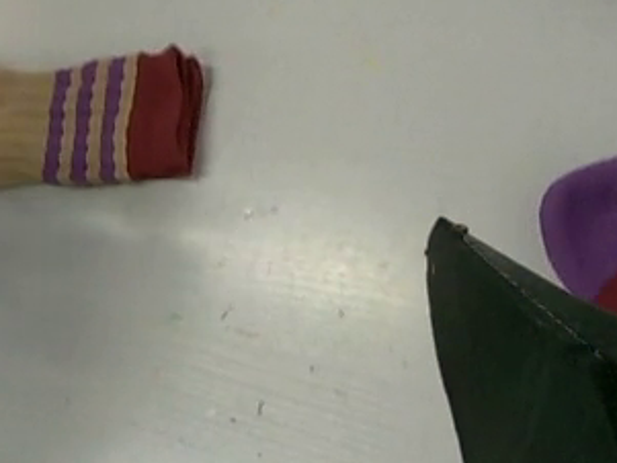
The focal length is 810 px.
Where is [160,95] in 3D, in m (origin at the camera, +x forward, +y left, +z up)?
(0.459, 0.086, 0.079)

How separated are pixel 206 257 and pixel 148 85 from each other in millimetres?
109

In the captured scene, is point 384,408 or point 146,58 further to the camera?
point 146,58

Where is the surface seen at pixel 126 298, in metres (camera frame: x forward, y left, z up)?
(0.457, 0.104, -0.038)

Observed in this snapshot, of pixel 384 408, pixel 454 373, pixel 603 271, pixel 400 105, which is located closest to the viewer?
pixel 454 373

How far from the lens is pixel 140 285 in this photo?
456mm

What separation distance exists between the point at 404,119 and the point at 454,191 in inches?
1.84

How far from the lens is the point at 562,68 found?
408 millimetres

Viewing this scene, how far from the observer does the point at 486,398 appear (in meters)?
0.12

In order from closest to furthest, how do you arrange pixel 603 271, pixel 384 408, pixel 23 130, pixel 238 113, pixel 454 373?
pixel 454 373
pixel 603 271
pixel 384 408
pixel 238 113
pixel 23 130

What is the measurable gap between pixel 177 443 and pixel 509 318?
1.141 feet

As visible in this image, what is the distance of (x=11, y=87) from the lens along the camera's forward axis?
0.50 meters

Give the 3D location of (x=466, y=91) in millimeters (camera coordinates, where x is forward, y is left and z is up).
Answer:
(420, -81, 73)

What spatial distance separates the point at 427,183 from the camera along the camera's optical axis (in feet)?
1.37

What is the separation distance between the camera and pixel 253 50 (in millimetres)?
465

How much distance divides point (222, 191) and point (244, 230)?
0.089ft

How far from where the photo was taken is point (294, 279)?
42.8 centimetres

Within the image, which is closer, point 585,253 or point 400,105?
point 585,253

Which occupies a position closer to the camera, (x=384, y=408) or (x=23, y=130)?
(x=384, y=408)

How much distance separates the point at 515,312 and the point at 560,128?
31.5 cm

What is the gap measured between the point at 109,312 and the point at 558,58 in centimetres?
27.7

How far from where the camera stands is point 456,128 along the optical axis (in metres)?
0.42

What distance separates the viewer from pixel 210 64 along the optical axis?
472 millimetres
